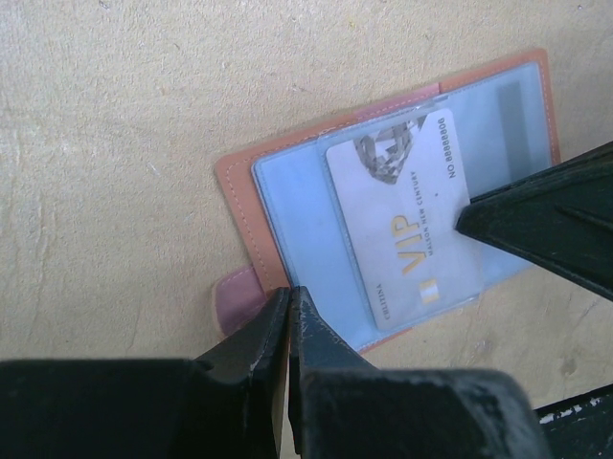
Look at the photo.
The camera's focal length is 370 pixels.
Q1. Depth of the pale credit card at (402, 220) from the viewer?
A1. 15.9 cm

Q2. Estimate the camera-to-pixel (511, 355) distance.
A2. 21.1 cm

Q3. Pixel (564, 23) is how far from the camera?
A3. 17.9 cm

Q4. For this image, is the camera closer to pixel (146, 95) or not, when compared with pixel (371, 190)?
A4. yes

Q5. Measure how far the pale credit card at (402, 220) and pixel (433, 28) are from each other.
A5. 8.3 cm

